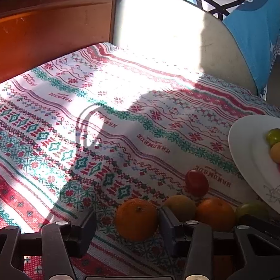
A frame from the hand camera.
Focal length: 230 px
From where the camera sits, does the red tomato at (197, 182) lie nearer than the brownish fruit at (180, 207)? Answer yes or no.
no

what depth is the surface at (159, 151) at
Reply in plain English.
Close to 23.4 cm.

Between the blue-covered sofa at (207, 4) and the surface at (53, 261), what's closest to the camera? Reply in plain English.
the surface at (53, 261)

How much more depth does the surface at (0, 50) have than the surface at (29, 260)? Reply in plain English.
13.4 cm, approximately.

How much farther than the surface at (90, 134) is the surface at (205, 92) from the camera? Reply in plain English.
The surface at (205, 92) is farther by 11.6 cm.

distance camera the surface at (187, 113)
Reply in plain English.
About 30.1 cm from the camera.

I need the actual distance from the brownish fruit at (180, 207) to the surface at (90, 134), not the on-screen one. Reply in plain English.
Just about 12.3 cm.

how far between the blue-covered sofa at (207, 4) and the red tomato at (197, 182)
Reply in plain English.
I get 32.0 cm.

